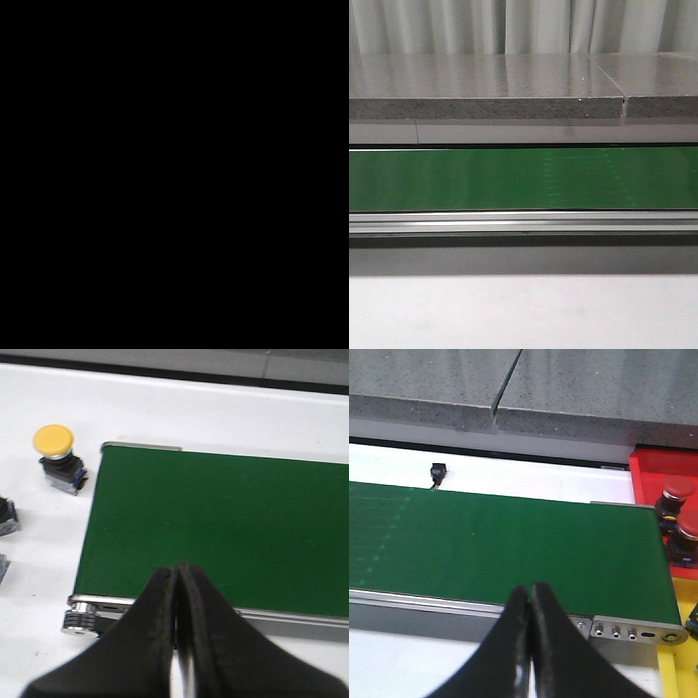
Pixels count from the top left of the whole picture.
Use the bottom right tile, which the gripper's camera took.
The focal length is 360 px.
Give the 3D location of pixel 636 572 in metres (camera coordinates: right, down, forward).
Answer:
(0.110, 0.048, 0.349)

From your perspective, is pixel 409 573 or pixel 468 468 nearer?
pixel 409 573

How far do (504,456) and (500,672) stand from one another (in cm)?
55.6

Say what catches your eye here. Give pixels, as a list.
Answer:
- yellow tray [682, 603]

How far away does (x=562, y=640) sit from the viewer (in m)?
0.08

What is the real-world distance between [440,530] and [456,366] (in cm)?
38.1

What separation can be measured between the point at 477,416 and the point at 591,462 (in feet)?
0.65

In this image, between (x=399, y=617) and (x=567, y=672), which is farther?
(x=399, y=617)

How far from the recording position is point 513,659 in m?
0.07

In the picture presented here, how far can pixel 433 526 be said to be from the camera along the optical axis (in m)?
0.39

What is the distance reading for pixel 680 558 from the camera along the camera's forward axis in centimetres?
40.9

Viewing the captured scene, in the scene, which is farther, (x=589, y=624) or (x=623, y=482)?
(x=623, y=482)

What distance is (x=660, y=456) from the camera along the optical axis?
554mm

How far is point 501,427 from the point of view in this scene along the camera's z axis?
0.55 metres

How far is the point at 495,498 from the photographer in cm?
42.0

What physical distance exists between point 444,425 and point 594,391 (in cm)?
24.8

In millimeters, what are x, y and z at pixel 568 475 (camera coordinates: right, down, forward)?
(72, -78, 574)

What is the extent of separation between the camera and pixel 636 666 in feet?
1.16
